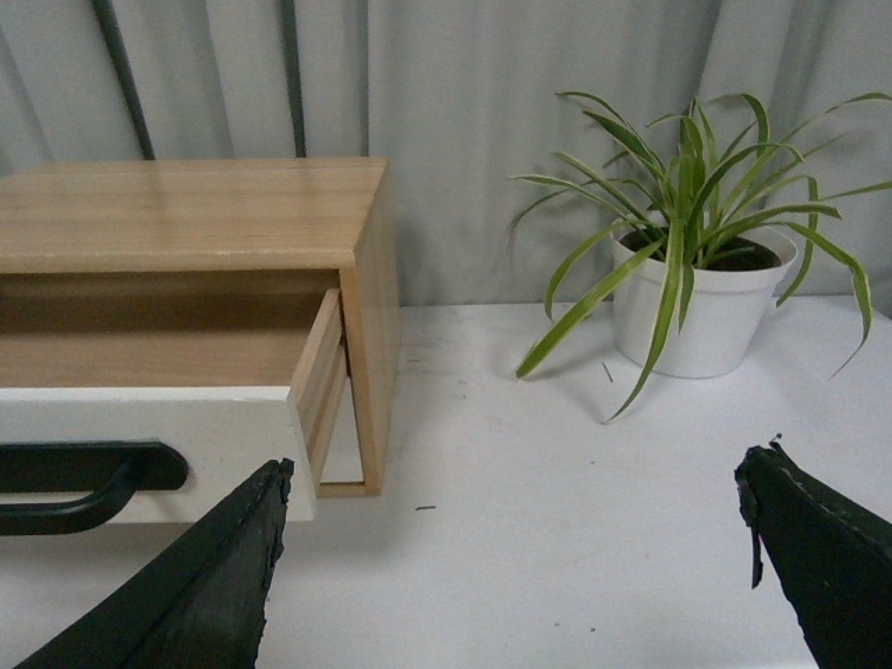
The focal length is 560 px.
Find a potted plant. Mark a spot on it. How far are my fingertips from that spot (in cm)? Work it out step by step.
Where the fingertips would meet: at (490, 465), depth ~ 10.0 cm
Potted plant: at (722, 240), depth ~ 55.7 cm
Forward = object depth - fingertip depth = 55.7 - 10.0 = 45.7 cm
Right of the fingertips ~ 27.1 cm
Down from the fingertips ~ -12.4 cm
Distance = sqrt(forward**2 + right**2 + down**2) = sqrt(45.7**2 + 27.1**2 + (-12.4)**2) = 54.6 cm
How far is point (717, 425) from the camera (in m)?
0.513
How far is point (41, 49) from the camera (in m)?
0.523
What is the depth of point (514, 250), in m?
0.672
